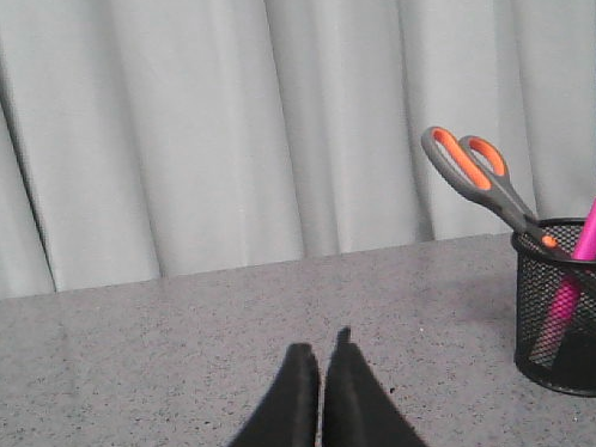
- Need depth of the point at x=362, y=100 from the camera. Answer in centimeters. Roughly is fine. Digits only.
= 61
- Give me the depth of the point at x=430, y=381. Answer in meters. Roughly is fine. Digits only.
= 0.41
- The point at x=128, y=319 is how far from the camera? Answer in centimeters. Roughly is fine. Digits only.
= 55
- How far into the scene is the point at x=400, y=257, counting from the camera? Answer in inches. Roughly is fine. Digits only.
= 25
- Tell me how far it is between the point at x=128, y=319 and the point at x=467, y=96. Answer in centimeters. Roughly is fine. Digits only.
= 41
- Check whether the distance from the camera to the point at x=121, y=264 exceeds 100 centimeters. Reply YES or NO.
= NO.
